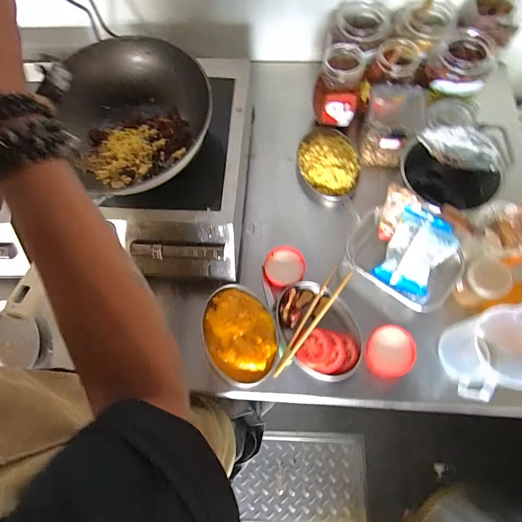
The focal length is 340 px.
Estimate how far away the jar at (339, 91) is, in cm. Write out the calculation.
Edges: (347, 43), (330, 126)
Physical size: about 18.3 cm
Size in the image = sqrt((347 - 330)^2 + (126 - 43)^2) = 85 px
Distance = focal length * physical size / size in the image = 340 * 18.3 / 85 = 73.2 cm
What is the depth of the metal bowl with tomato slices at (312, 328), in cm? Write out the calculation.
Edges: (351, 271), (273, 377)
Physical size: about 24.2 cm
Size in the image = sqrt((351 - 273)^2 + (377 - 271)^2) = 132 px
Distance = focal length * physical size / size in the image = 340 * 24.2 / 132 = 62.3 cm
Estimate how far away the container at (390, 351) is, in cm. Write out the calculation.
Edges: (390, 324), (390, 379)
Physical size: about 9.8 cm
Size in the image = 379 - 324 = 55 px
Distance = focal length * physical size / size in the image = 340 * 9.8 / 55 = 60.6 cm
